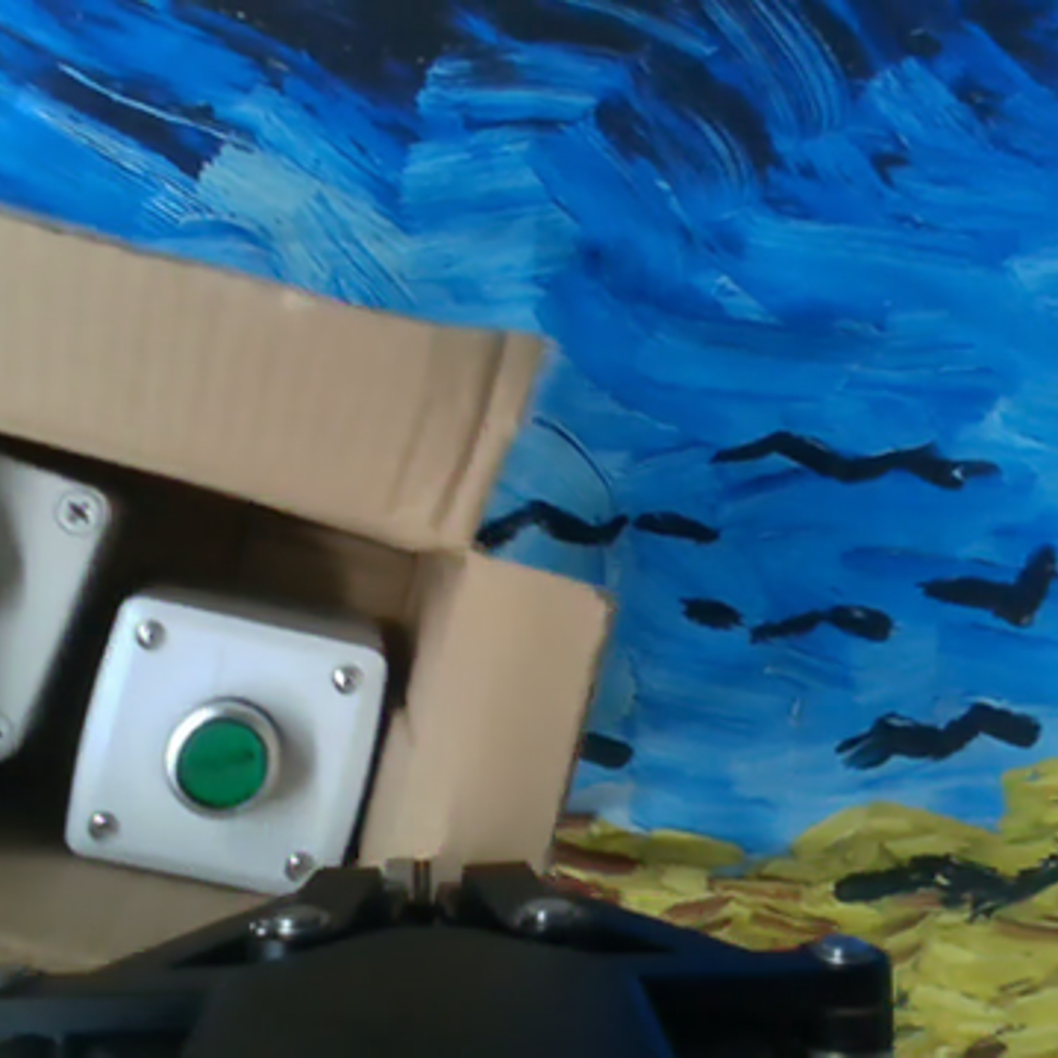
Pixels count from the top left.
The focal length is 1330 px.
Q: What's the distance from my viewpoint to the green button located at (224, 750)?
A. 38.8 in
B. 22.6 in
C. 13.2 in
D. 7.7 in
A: C
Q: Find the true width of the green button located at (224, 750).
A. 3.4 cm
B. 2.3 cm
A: B
